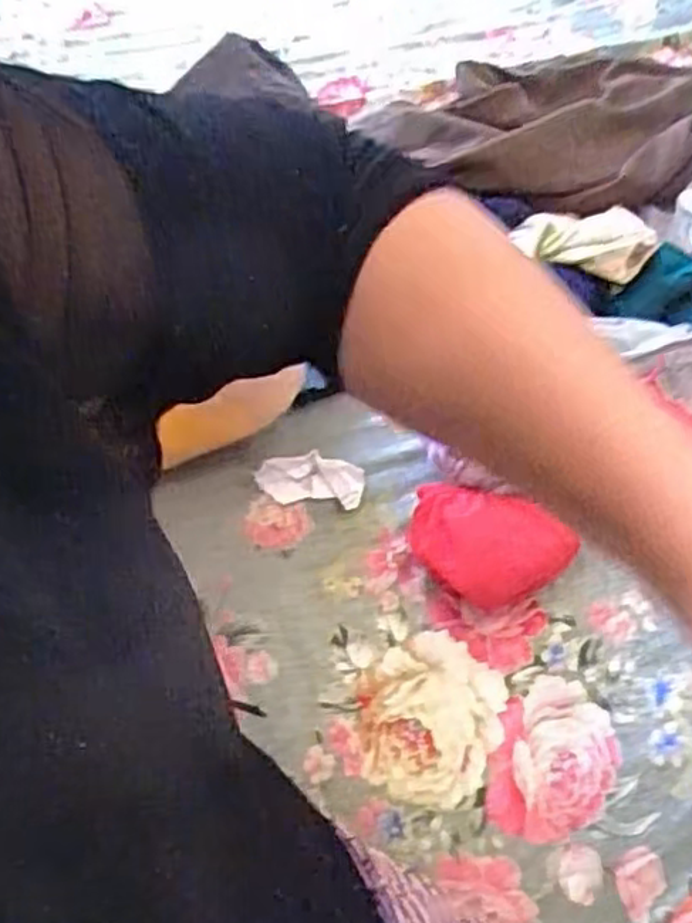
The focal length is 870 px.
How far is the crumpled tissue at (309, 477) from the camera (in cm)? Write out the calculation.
Edges: (254, 473), (365, 483)
Physical size ≈ 8.1 cm
Size in pixels = √((365 − 254)² + (483 − 473)²) = 111 px
Depth = focal length × physical size / size in pixels = 870 × 8.1 / 111 = 63.5 cm
